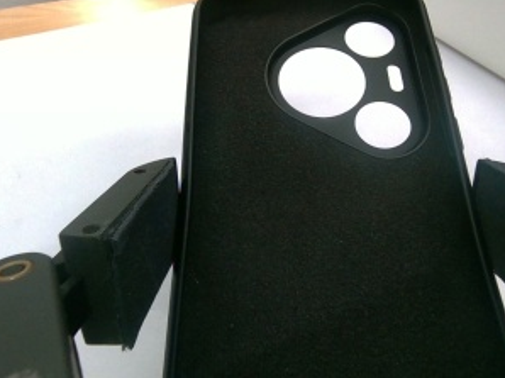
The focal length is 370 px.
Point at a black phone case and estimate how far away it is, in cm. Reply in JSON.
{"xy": [334, 285], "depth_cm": 8.0}
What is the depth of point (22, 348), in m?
0.046
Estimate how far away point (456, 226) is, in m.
0.085
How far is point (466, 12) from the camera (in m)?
0.300
